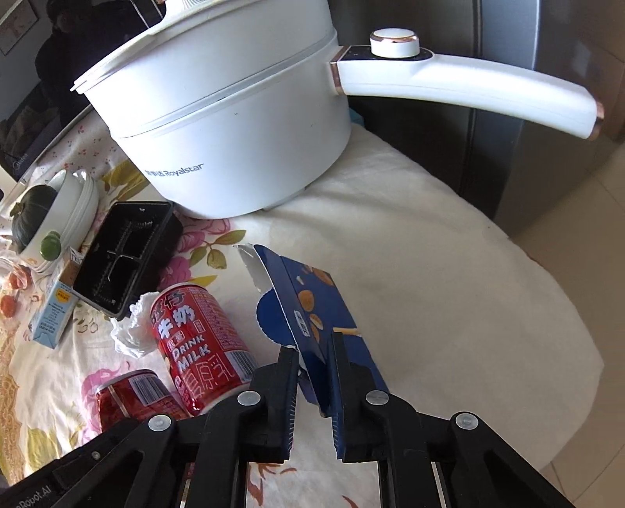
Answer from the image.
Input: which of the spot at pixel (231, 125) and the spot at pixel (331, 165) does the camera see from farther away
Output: The spot at pixel (331, 165)
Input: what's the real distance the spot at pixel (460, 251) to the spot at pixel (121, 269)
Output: 30.0 cm
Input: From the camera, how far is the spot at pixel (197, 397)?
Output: 12.9 cm
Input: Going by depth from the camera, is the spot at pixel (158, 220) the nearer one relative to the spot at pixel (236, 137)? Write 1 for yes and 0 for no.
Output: 0
